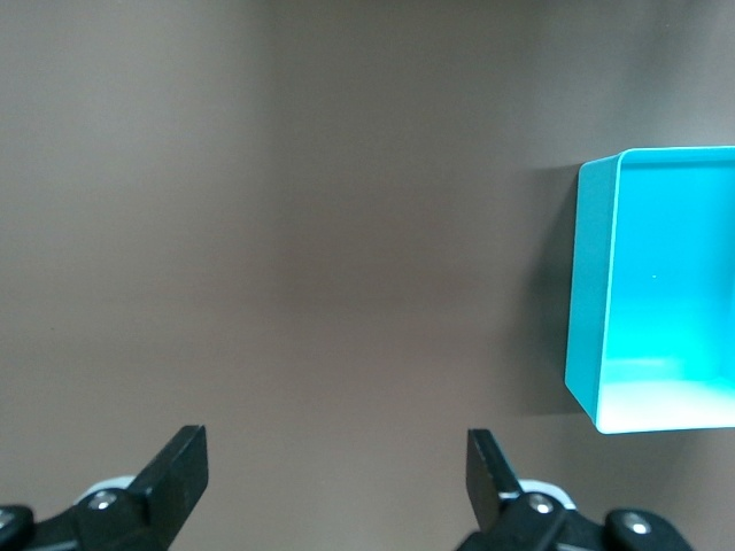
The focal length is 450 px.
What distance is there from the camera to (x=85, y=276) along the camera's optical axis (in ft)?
1.826

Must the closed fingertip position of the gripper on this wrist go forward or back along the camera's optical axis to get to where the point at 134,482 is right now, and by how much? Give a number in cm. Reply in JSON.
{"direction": "back", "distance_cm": 5.0}

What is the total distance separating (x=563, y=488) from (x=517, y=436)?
115 mm

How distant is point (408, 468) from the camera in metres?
0.632

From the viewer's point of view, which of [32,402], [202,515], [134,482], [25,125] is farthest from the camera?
[202,515]

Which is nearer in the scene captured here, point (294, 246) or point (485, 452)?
point (485, 452)

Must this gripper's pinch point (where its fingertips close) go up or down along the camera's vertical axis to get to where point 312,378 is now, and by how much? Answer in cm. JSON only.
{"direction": "down", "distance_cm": 7.6}

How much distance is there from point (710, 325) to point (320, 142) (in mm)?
578

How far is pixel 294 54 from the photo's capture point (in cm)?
51.2

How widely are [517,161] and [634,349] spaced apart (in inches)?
12.20

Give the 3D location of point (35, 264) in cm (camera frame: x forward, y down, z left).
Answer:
(55.1, -1.6, 42.0)

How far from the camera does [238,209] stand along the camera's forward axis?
54.7 cm

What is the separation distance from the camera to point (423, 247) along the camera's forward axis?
0.566 meters

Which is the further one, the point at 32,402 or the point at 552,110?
the point at 32,402

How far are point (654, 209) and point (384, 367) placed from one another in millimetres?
406

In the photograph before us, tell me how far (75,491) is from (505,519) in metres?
0.727

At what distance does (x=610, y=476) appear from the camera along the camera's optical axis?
0.648 m

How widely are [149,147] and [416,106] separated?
0.322 meters

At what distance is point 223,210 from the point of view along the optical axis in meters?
0.546

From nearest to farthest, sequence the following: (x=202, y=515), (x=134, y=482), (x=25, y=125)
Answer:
(x=134, y=482)
(x=25, y=125)
(x=202, y=515)

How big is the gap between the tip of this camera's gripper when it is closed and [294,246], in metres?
0.416

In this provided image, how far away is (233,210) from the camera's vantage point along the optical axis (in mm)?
547

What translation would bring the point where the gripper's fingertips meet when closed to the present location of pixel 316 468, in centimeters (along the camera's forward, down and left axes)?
(46.2, 21.1, 6.6)

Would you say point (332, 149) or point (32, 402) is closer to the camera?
point (332, 149)

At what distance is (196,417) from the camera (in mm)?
602

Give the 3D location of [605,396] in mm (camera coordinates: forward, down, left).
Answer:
(583, 158, -311)

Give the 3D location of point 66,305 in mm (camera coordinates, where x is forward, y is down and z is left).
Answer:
(563, 37, 389)
